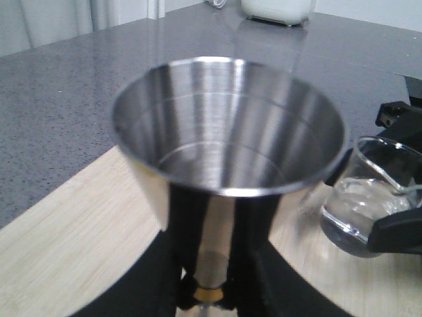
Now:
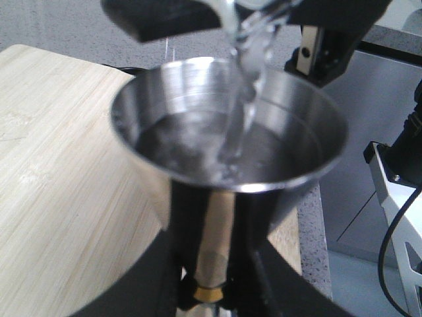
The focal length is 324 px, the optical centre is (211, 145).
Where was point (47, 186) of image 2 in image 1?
hidden
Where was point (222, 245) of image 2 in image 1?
on the gripper
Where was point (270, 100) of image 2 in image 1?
moved
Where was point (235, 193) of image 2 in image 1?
moved
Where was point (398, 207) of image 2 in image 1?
out of view
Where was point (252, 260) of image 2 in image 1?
on the gripper
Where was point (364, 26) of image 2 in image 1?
moved
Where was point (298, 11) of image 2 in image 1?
moved
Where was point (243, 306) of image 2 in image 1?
on the gripper
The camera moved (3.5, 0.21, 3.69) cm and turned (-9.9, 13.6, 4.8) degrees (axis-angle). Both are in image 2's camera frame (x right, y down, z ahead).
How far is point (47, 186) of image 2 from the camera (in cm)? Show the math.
In image 1: hidden, so can't triangulate
Depth ≈ 20.3 cm
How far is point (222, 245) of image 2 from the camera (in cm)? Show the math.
In image 1: it moves with the camera, so can't triangulate
Depth ≈ 6.4 cm
